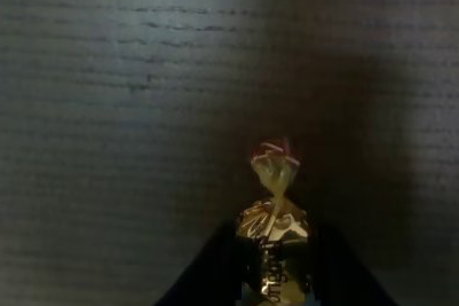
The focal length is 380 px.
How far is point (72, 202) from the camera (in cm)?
9.6
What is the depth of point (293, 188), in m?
0.09
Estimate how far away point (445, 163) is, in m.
0.09
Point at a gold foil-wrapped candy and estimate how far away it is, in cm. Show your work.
Position in the image: (272, 229)
Edge pixels: (237, 226), (307, 223)
Span in pixels = √((307 - 237)² + (226 - 223)²) = 70 px
Actual span ≈ 1.5 cm
Depth = focal length · actual span / span in pixels = 380 · 1.5 / 70 = 8.1 cm
